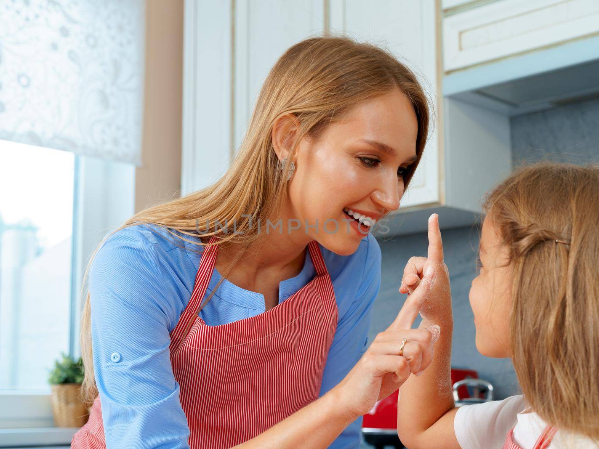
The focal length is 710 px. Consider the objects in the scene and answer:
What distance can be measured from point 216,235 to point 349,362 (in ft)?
1.24

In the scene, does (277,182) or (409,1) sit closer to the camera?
(277,182)

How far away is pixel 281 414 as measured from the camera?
3.87 feet

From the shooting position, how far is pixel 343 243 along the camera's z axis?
1.12 meters

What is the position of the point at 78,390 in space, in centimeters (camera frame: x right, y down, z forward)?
(-66, 49, 210)

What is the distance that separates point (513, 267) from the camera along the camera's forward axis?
0.86 meters

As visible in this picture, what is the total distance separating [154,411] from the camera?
0.94 metres

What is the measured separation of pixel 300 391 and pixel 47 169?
1.52 metres

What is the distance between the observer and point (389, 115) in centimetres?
111

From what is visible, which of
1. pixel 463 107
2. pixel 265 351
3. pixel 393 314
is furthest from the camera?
pixel 393 314

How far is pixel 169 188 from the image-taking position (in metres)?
2.56

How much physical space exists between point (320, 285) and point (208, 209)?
0.85 feet

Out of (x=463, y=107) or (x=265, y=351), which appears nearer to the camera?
(x=265, y=351)

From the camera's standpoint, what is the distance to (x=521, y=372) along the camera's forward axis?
0.83 metres

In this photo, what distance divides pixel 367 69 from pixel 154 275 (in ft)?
1.55

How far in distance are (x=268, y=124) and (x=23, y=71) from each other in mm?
1281

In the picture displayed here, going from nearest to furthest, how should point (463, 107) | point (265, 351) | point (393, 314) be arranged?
1. point (265, 351)
2. point (463, 107)
3. point (393, 314)

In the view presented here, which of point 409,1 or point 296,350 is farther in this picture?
point 409,1

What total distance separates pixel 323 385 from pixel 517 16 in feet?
3.36

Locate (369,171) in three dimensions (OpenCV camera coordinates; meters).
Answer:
(0.11, -0.08, 1.10)

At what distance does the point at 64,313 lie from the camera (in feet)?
7.81

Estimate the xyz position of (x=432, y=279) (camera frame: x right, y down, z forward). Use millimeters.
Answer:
(185, 77, 987)

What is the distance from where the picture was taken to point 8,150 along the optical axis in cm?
229
